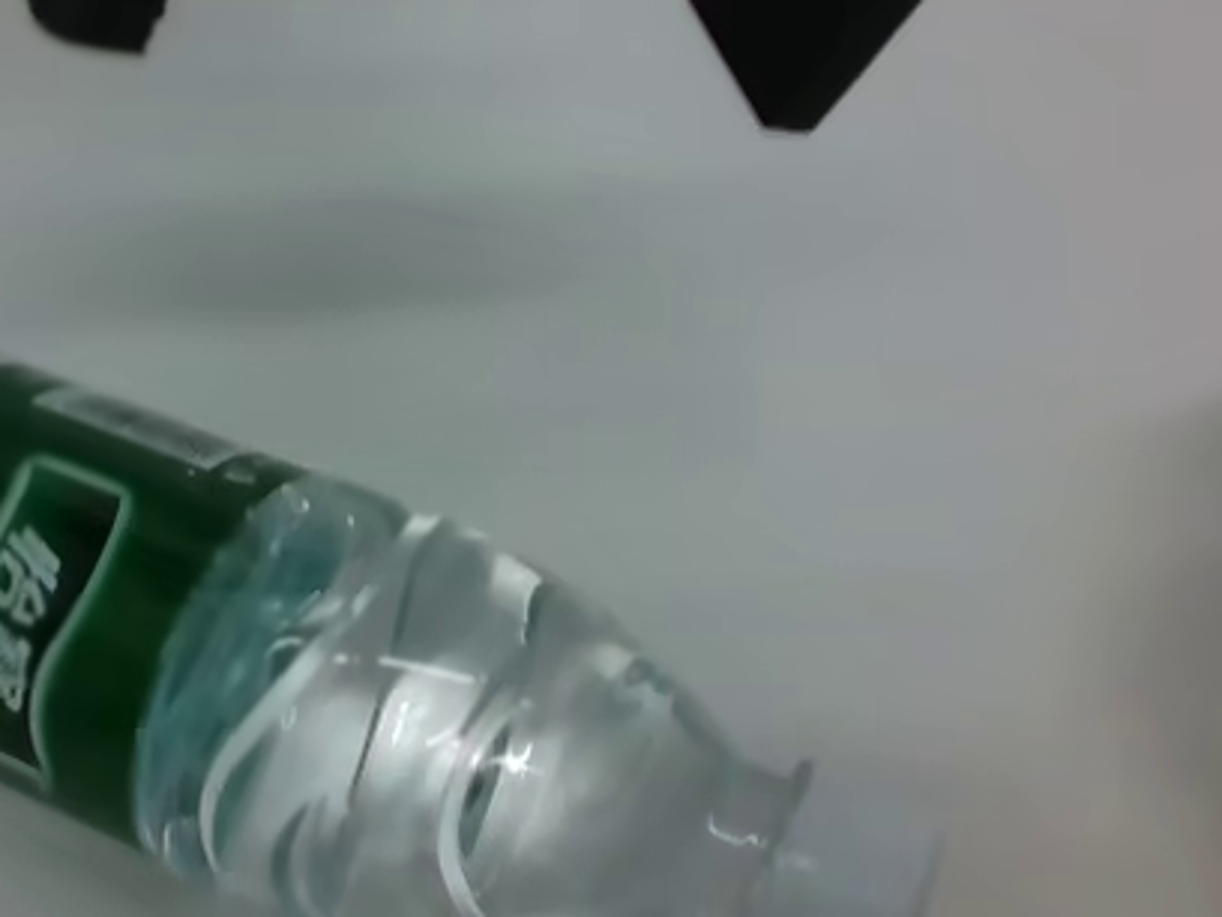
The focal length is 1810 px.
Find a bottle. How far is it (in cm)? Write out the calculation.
Location: (262, 672)
Endpoints: (237, 894), (398, 506)
Size in pixels = √((398 − 237)² + (894 − 506)²) = 420 px
Physical size ≈ 5.6 cm
Depth = focal length × physical size ÷ size in pixels = 1810 × 5.6 ÷ 420 = 24.1 cm
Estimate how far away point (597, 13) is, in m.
0.485
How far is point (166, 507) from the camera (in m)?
0.245
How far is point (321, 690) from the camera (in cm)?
23.2
